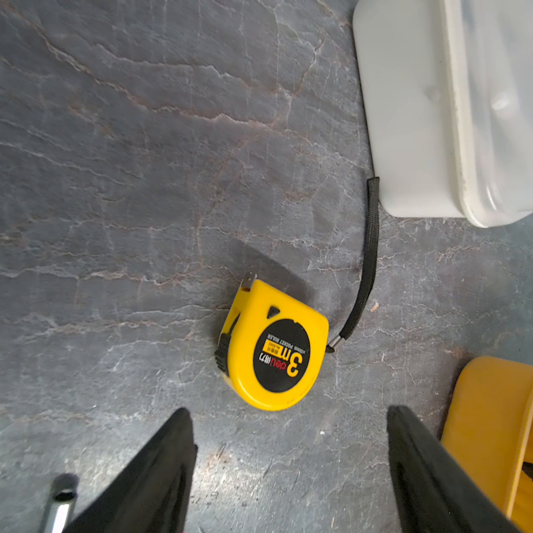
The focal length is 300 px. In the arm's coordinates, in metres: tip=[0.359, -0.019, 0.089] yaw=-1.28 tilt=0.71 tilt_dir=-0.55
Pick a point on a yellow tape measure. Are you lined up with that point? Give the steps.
Yellow tape measure: at (269, 354)
Where the gripper would land if it went straight down: (227, 372)
Gap right in the picture ≈ 0.020 m
Gap up in the picture ≈ 0.005 m
Picture right, in the arm's axes = (cos(yaw), sin(yaw)) = (cos(-1.28), sin(-1.28)) = (0.287, -0.958)
Picture up, in the arm's axes = (-sin(yaw), cos(yaw)) = (0.958, 0.287)
Move = gap right * picture right + gap up * picture up = 0.020 * (0.287, -0.958) + 0.005 * (0.958, 0.287) = (0.011, -0.018) m
Target = tip + move = (0.359, -0.019) + (0.011, -0.018) = (0.370, -0.037) m
Distance to move = sqrt(0.011^2 + (-0.018)^2) = 0.021 m
Lined up (within 0.02 m)? 0.021 >= 0.02, so no
